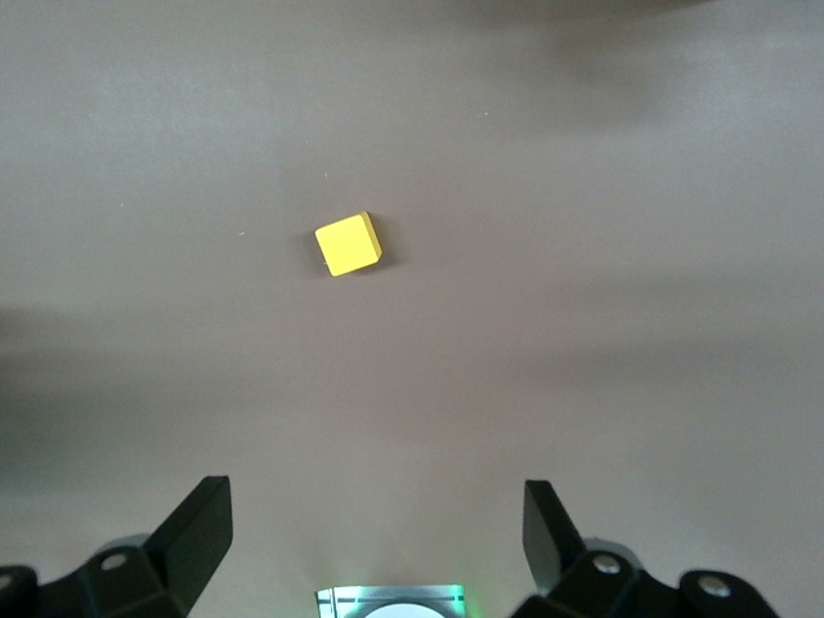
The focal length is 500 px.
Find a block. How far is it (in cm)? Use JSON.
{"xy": [349, 243], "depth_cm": 49.0}
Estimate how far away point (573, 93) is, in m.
0.491
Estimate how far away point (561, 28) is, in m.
0.475
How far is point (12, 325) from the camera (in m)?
0.572
